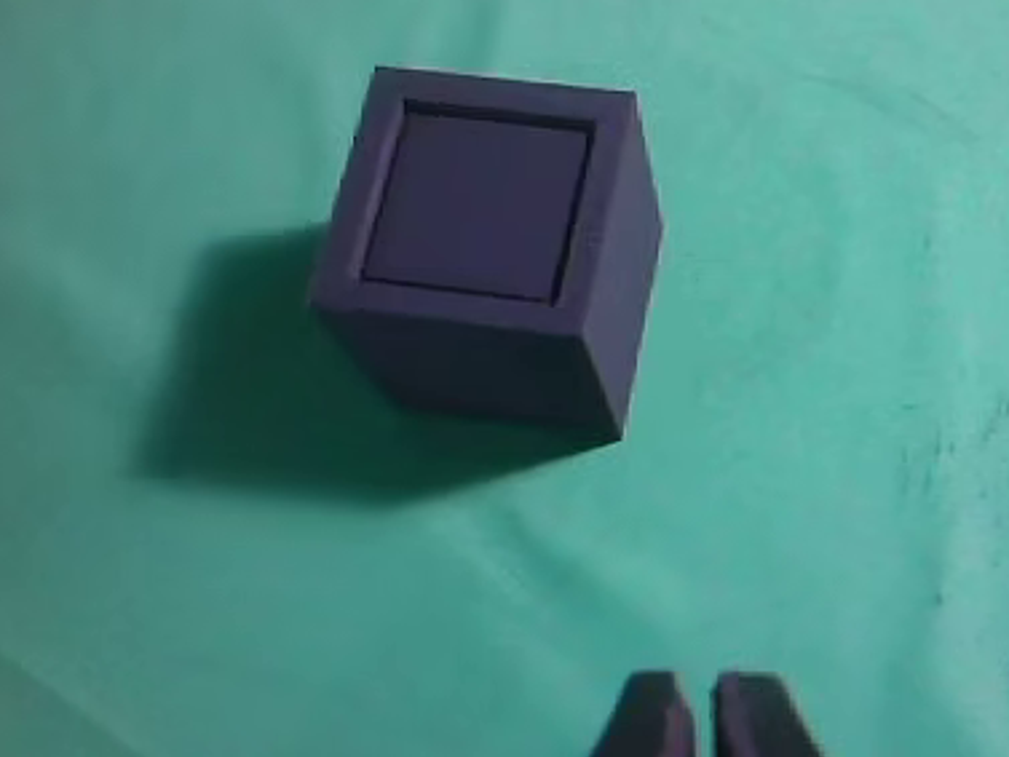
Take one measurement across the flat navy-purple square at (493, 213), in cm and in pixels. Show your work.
True size ≈ 10.6 cm
Opposite edges: (463, 413), (514, 82)
Apparent size = √((514 − 463)² + (413 − 82)²) = 335 px
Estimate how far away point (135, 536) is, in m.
0.428
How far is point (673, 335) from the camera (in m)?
0.445
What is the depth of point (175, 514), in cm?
43.0
